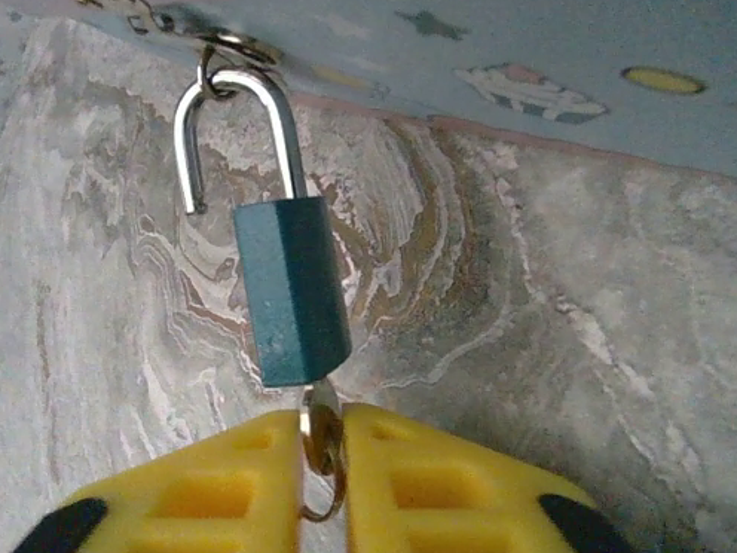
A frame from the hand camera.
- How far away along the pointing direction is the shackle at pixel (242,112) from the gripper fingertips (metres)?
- Looks like 0.108 m.
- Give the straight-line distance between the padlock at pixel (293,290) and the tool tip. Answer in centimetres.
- approx 2.7 cm
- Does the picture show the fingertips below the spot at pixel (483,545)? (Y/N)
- N.
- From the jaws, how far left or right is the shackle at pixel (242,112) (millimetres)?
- Best guess: 24 mm left.
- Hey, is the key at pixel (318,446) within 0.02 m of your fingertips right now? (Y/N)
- Y
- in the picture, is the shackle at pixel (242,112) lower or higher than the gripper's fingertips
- In the picture, the shackle at pixel (242,112) appears higher than the gripper's fingertips.
